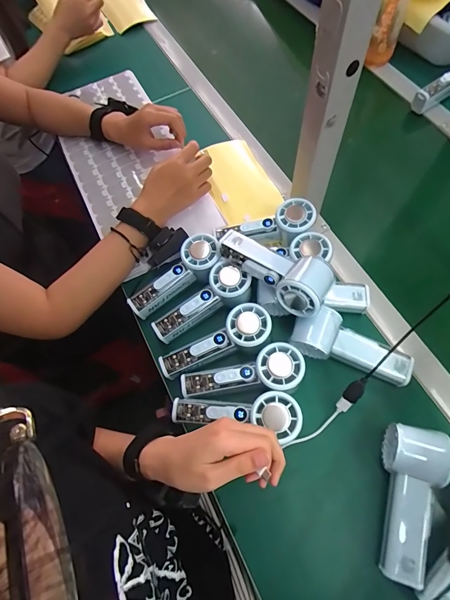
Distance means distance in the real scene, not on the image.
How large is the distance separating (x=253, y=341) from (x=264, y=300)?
0.06 metres

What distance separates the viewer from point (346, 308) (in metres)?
0.47

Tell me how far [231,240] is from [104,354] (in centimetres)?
76.7

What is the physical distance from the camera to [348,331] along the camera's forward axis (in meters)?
0.44

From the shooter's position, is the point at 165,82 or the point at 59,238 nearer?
the point at 59,238

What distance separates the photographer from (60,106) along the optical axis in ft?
2.13

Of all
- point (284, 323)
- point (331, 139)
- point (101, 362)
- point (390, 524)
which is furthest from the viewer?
point (101, 362)

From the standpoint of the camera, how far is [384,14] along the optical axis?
0.64 m

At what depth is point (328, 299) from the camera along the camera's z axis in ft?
1.52

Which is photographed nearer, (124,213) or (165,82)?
(124,213)

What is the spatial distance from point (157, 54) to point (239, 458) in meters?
0.91

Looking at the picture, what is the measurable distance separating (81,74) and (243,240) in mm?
672

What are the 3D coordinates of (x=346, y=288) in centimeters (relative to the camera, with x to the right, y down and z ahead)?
(16.7, -1.6, 47.0)

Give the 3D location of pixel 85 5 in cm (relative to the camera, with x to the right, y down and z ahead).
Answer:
(-30.6, -64.6, 75.2)

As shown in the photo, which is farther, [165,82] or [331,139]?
[165,82]

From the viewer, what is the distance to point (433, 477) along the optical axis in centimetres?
36.7

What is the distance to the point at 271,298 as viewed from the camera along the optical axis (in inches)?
18.16

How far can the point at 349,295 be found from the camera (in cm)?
47.0

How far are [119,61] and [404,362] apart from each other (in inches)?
34.69

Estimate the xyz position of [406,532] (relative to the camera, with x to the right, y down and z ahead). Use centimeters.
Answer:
(18.9, 24.2, 35.7)

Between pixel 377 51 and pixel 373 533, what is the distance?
0.84 meters

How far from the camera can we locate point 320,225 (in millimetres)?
555

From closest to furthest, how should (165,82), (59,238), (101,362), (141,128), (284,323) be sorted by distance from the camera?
(284,323)
(141,128)
(59,238)
(165,82)
(101,362)
